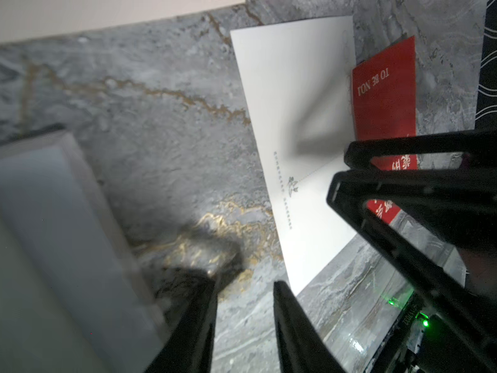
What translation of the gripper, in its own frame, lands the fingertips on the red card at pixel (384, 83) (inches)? right by 4.3 in / up by 3.0 in / forward by 4.5 in
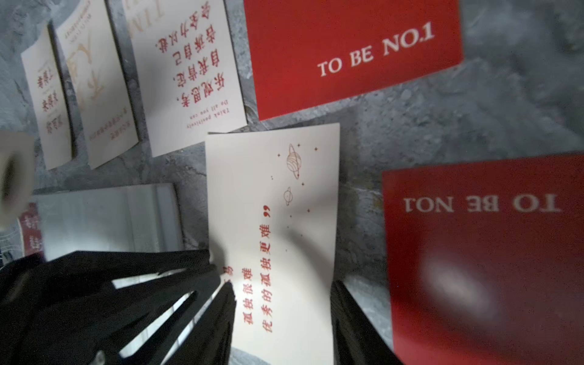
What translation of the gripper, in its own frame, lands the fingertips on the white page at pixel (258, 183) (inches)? left by 0.6 in / up by 1.1 in / forward by 2.0 in
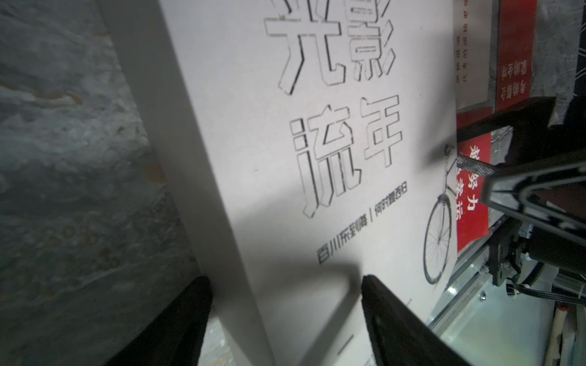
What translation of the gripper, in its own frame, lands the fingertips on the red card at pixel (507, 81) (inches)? right by 10.3 in / up by 2.7 in / forward by 7.9 in
